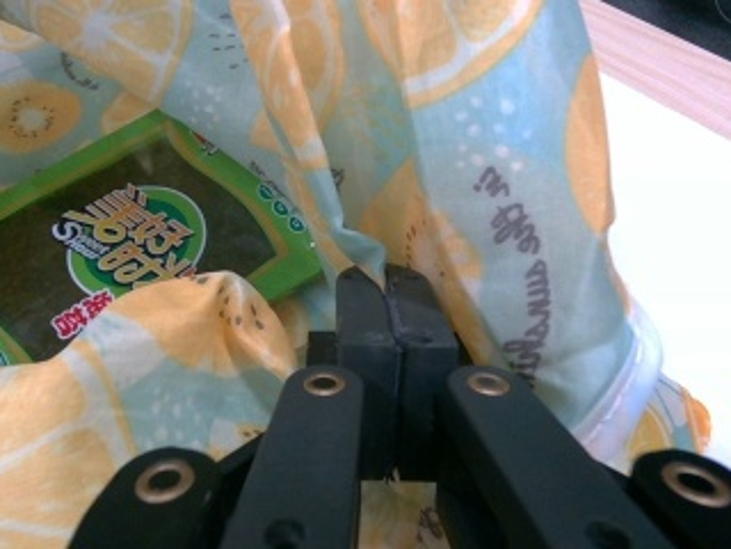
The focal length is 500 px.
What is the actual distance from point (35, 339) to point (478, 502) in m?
0.15

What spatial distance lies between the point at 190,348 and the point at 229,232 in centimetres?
8.9

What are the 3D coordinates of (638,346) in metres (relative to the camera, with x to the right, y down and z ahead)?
(0.047, 0.012, 0.088)

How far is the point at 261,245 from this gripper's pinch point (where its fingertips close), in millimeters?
81

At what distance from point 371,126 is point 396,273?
29mm

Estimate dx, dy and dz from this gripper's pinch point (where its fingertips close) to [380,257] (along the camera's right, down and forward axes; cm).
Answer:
(0.1, -1.0, -1.2)

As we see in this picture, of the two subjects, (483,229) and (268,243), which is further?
(268,243)

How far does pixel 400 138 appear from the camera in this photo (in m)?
0.09

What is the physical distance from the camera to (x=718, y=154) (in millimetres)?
238

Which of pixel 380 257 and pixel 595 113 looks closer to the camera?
pixel 595 113

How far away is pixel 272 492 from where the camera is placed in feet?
0.17

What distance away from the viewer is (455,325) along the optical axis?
9.1 centimetres

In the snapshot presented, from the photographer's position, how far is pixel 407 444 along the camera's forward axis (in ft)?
0.27

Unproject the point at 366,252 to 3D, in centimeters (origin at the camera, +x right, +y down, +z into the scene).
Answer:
(0.0, -0.4, 10.2)

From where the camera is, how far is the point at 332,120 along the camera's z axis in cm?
9.5

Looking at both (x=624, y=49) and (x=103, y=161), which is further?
(x=624, y=49)

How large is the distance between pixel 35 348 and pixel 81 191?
66 mm

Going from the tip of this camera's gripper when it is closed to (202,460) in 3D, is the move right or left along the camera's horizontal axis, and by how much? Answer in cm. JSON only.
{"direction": "left", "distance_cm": 2.2}

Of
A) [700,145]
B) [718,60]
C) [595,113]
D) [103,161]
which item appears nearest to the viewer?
[595,113]

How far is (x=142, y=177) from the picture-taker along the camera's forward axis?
194 millimetres

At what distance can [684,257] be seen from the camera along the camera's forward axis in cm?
20.7

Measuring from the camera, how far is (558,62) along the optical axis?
0.249ft

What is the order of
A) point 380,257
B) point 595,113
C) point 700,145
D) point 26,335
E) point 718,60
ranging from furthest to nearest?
point 718,60 → point 700,145 → point 26,335 → point 380,257 → point 595,113

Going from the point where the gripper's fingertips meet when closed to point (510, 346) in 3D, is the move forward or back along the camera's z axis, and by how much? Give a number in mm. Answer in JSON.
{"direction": "back", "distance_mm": 27}

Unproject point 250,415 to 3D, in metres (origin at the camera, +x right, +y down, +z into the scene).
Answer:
(-0.026, 0.031, 0.108)

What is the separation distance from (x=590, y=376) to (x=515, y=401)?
0.075 ft
